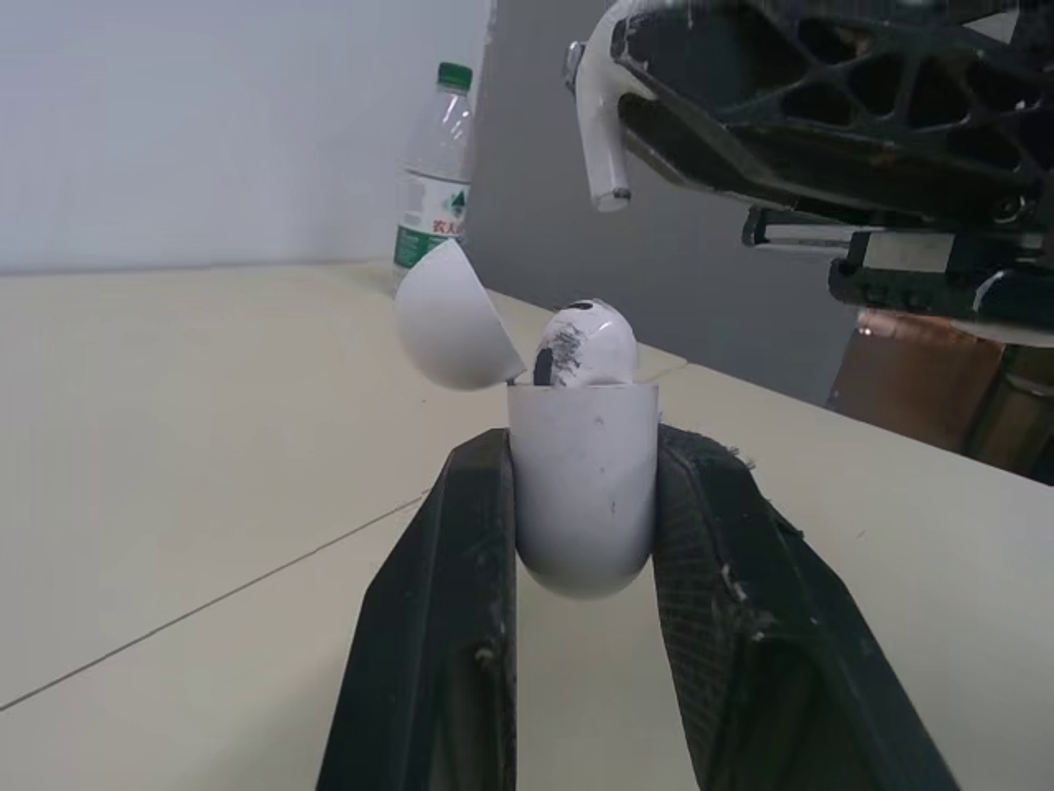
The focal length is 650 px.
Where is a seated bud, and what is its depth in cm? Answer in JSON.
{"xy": [583, 343], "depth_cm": 8.2}
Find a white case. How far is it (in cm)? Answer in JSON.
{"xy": [580, 486], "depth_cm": 7.9}
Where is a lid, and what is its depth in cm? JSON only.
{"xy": [450, 317], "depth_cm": 9.0}
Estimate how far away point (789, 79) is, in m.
0.071
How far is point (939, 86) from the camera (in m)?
0.074
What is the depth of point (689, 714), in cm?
7.1
